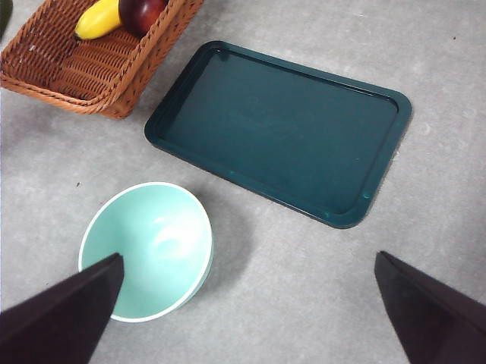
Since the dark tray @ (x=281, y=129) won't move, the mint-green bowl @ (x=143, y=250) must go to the right in the image to meet it.
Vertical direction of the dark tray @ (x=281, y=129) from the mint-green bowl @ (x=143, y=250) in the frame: up
